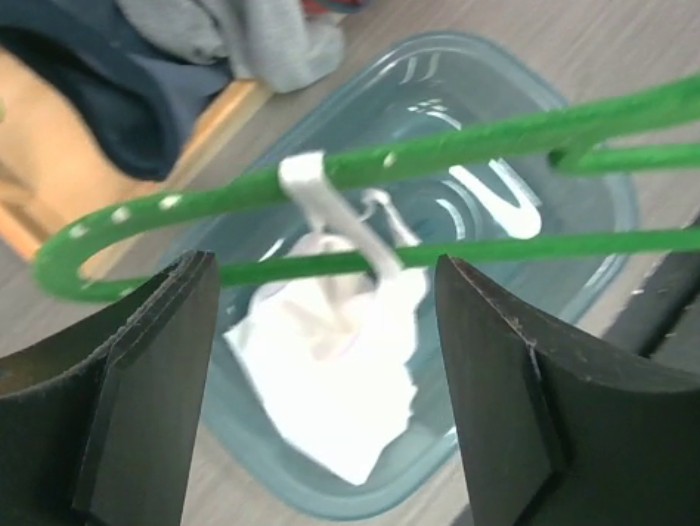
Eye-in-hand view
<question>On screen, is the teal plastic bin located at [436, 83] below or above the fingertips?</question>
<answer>above</answer>
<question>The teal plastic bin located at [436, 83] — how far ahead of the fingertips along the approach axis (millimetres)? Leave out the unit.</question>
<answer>313</answer>
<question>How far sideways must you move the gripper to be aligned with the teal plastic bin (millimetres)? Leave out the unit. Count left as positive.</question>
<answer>-91</answer>
